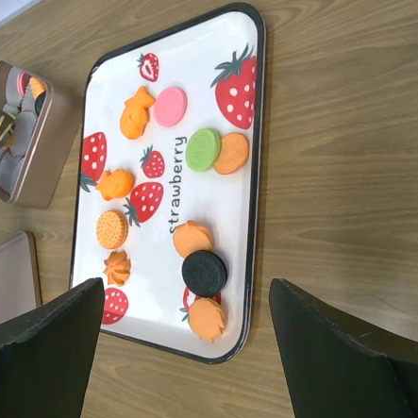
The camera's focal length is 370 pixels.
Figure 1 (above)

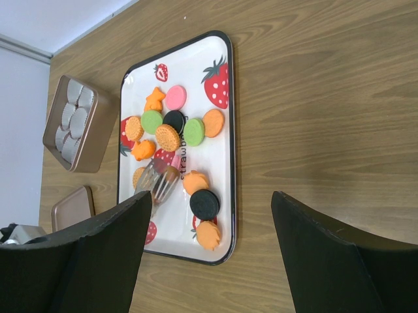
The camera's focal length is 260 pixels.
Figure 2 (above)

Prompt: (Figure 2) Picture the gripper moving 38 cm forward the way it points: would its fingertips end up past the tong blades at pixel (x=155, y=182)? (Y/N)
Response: Y

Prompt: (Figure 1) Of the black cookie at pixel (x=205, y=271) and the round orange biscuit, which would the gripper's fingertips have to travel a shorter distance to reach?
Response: the black cookie

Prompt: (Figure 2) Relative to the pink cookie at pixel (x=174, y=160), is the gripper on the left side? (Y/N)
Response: N

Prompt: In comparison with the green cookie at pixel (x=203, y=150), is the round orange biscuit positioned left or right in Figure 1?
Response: left

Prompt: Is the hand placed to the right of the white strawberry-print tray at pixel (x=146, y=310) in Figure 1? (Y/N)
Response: Y

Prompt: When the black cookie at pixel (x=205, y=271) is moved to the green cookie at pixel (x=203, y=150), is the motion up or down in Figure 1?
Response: up

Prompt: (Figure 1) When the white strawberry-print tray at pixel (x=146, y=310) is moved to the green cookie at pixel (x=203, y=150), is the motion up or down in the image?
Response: up

